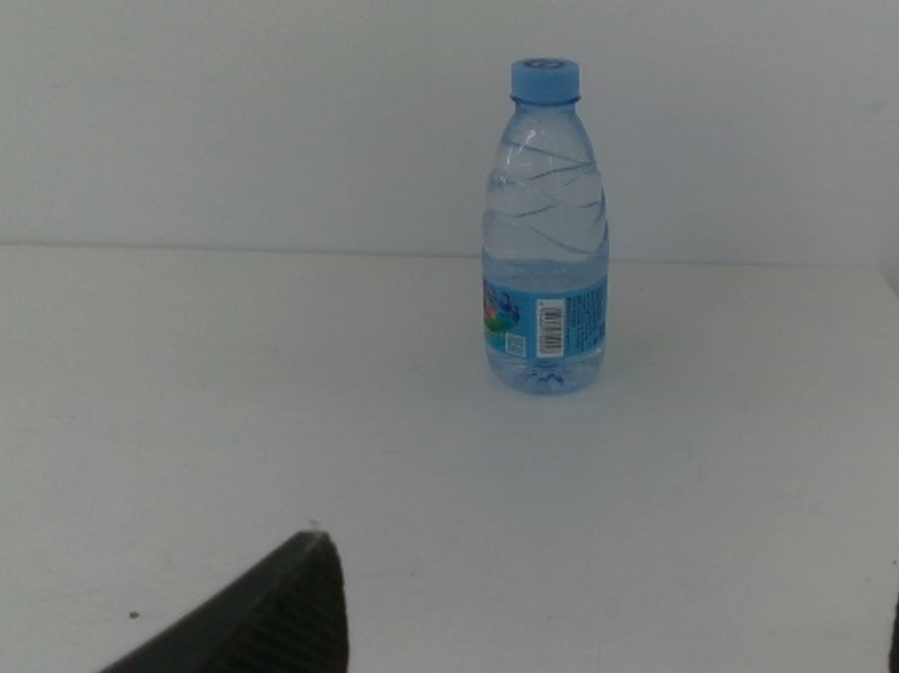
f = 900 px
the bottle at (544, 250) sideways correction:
left 2.1 centimeters
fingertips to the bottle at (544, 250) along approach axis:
33.4 centimeters
